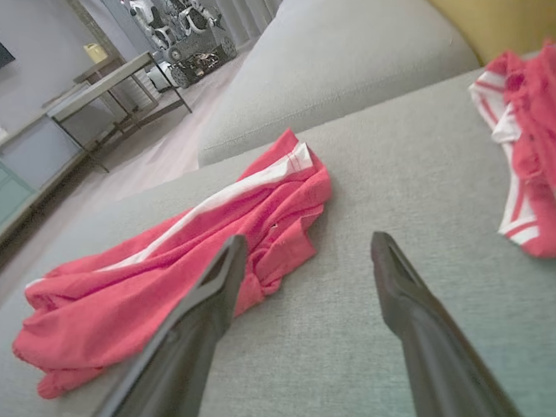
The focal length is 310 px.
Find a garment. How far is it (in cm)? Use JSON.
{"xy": [103, 298], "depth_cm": 22.1}
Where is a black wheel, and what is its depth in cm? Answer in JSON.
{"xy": [182, 76], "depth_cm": 300.8}
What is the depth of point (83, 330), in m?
0.21
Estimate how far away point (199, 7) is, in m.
2.90
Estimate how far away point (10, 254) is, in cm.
183.9
